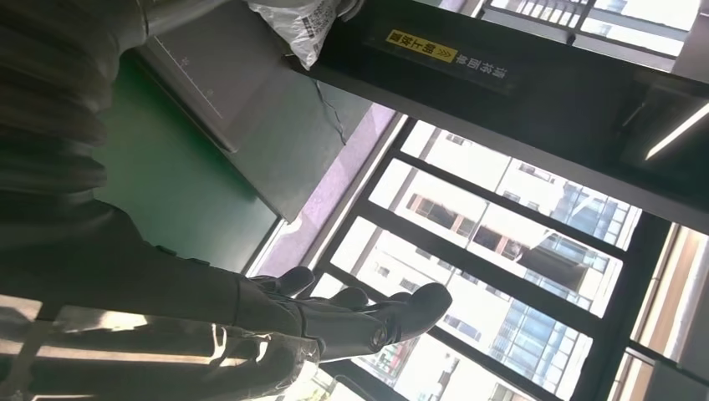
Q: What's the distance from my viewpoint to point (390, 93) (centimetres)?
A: Approximately 44.1 cm
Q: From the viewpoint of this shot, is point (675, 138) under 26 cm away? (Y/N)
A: N
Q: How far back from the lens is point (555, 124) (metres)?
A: Approximately 0.386 m
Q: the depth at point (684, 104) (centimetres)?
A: Approximately 36.6 cm
